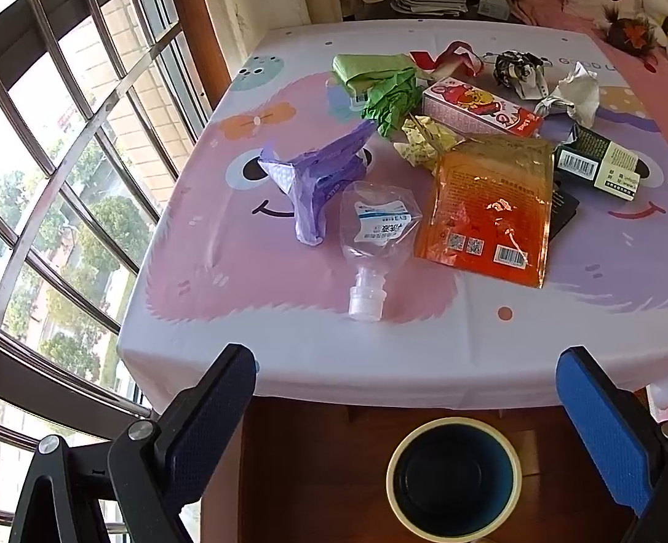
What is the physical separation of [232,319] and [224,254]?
2.55 inches

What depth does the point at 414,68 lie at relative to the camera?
37.3cm

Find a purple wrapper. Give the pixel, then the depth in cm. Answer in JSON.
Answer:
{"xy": [315, 177], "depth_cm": 28.5}

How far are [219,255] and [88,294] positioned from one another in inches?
14.07

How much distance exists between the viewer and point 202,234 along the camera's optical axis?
1.113ft

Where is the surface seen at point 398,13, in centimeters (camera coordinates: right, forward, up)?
(17.1, 97.8, 81.2)

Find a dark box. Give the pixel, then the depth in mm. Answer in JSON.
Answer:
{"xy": [604, 162], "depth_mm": 274}

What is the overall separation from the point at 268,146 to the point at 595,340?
361 millimetres

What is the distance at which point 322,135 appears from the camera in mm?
387

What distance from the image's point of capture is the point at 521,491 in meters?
0.652

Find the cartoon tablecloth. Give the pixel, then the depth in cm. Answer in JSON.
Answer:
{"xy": [278, 356], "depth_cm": 26.1}

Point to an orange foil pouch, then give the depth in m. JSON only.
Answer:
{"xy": [487, 208], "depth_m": 0.275}

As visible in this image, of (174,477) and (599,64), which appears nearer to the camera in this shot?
(174,477)

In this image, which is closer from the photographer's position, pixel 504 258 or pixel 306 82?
pixel 504 258

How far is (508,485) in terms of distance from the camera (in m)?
0.537

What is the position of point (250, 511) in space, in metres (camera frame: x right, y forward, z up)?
(-0.216, 0.731, -0.547)

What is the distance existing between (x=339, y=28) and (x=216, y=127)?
1.022 feet

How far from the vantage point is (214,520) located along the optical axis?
593 millimetres

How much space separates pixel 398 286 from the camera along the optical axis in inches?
10.74

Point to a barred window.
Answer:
(19, 103)

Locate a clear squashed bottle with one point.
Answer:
(376,233)

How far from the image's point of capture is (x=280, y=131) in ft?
1.324

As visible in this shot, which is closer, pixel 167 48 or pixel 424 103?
pixel 424 103
